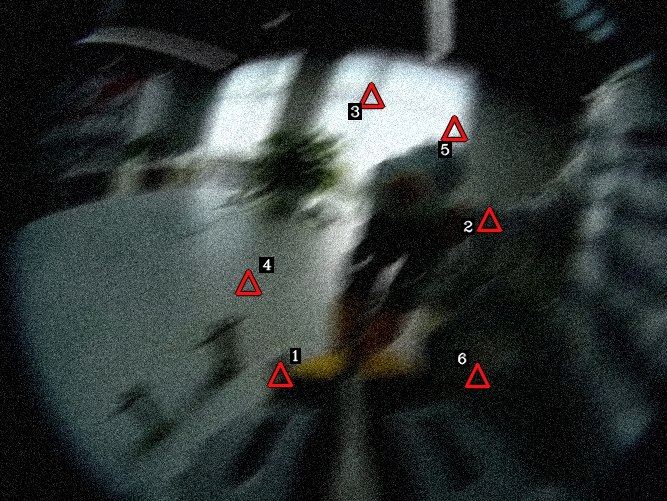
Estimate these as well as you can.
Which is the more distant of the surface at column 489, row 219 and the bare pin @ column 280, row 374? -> surface at column 489, row 219
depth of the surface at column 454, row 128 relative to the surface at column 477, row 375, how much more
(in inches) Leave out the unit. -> 68.6
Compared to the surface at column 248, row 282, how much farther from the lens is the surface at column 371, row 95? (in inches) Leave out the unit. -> 70.3
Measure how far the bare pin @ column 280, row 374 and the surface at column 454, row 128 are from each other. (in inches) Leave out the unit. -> 104.7
